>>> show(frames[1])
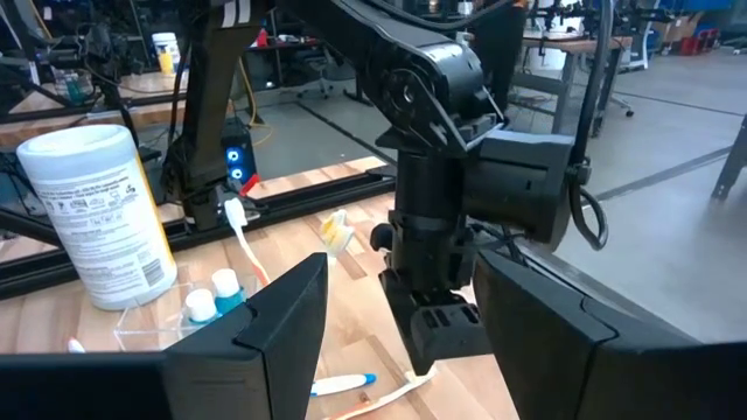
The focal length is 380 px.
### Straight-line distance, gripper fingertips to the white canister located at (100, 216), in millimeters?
Roughly 441 mm.

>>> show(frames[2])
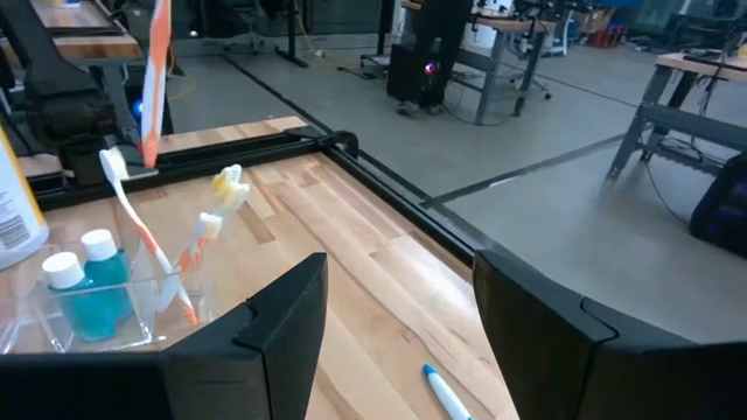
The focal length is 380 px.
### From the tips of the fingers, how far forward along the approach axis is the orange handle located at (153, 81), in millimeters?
Roughly 173 mm.

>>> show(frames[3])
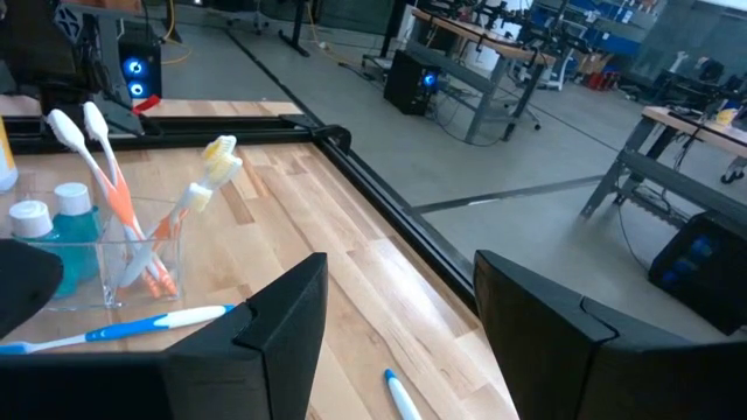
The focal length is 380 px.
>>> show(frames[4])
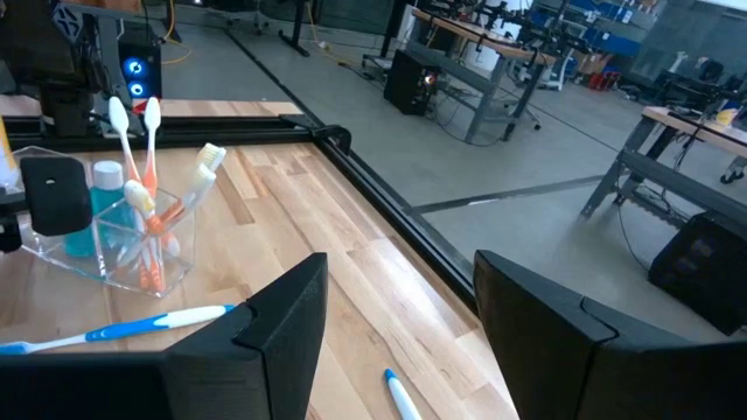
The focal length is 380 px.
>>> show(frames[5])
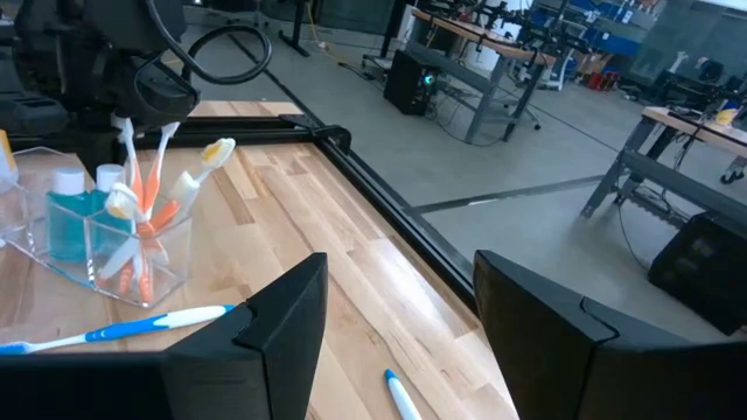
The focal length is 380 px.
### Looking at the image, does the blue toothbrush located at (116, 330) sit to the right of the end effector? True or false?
False.

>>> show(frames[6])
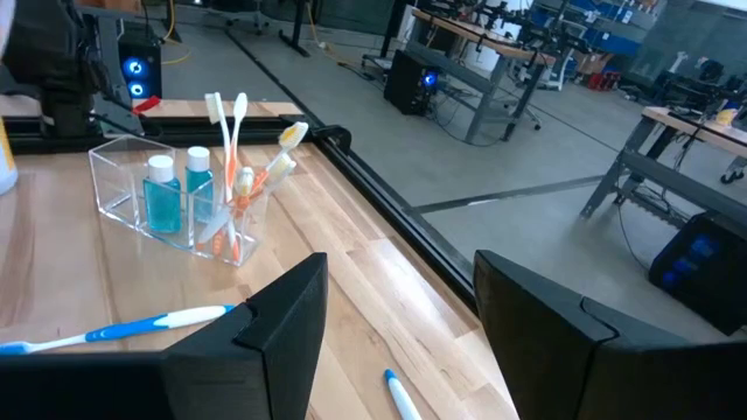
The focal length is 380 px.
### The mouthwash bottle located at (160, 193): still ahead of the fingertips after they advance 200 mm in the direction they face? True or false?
True.

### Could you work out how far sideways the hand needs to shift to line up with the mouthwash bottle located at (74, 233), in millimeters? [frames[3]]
Left: 263 mm.

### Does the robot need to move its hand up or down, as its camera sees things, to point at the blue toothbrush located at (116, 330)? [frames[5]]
Down.

